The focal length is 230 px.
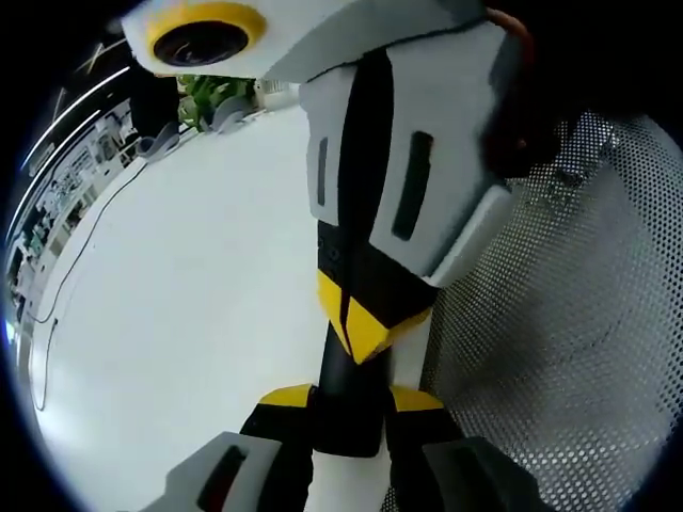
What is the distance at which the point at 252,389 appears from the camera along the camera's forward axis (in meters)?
0.122

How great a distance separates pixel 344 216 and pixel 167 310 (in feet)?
0.628

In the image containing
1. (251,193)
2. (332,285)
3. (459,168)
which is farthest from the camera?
(251,193)

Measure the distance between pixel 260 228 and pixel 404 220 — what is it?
7.17 inches

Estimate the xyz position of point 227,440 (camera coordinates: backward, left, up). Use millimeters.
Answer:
(-51, 41, -55)

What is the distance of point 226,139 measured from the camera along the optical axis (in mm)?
372

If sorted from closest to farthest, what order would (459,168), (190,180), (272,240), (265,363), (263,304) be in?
(459,168), (265,363), (263,304), (272,240), (190,180)

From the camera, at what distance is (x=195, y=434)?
0.322ft

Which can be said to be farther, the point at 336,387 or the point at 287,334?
the point at 287,334

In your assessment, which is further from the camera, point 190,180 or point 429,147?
point 190,180

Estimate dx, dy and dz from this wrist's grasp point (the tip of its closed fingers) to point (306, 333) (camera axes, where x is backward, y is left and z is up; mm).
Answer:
(-21, 28, 11)

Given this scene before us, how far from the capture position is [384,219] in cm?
5.5

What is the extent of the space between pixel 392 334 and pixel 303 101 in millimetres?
94

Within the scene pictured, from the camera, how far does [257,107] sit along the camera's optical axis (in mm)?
465

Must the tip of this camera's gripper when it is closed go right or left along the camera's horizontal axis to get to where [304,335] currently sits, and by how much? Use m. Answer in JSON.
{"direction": "left", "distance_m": 0.029}

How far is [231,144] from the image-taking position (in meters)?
0.346

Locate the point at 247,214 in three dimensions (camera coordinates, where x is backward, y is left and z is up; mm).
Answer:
(-215, 111, 62)

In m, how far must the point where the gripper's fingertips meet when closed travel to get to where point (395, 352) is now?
0.033

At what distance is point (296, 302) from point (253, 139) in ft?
1.205

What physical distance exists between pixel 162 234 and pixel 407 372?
0.311m

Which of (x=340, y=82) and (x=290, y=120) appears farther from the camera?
(x=290, y=120)

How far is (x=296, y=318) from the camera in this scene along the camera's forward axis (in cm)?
15.1

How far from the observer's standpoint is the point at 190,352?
0.134 meters

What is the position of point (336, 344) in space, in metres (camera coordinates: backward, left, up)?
(-0.113, 0.008, -0.036)

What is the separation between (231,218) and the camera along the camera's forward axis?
0.702 ft

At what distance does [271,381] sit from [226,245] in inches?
5.28

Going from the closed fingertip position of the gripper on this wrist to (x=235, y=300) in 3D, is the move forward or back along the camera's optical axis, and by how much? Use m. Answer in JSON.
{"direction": "forward", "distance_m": 0.035}
